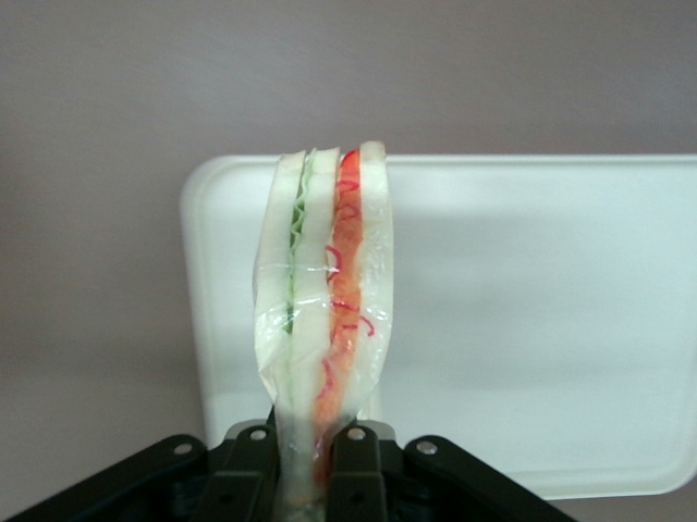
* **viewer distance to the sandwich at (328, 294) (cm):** 12.8
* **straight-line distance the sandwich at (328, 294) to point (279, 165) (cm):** 5.8
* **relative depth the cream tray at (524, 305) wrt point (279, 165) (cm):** 14.4
